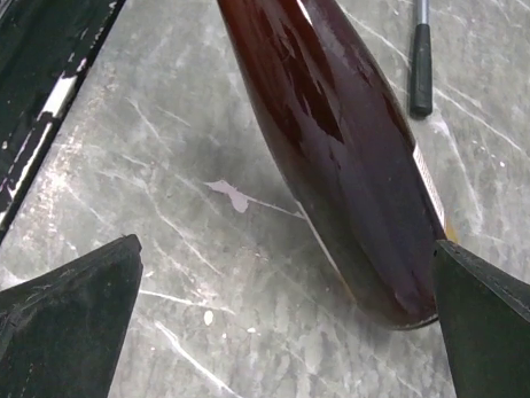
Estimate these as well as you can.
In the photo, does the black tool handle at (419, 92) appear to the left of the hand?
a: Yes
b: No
b
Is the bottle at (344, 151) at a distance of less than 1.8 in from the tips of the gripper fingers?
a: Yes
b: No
b
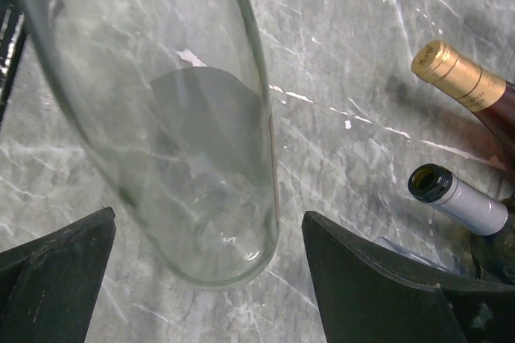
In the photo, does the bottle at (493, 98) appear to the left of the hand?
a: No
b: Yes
a
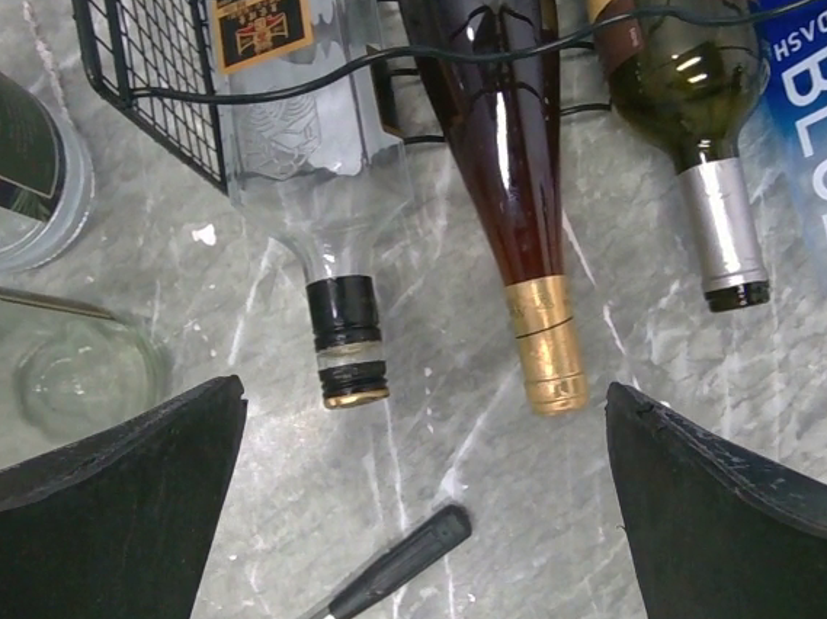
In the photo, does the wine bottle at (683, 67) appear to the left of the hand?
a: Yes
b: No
b
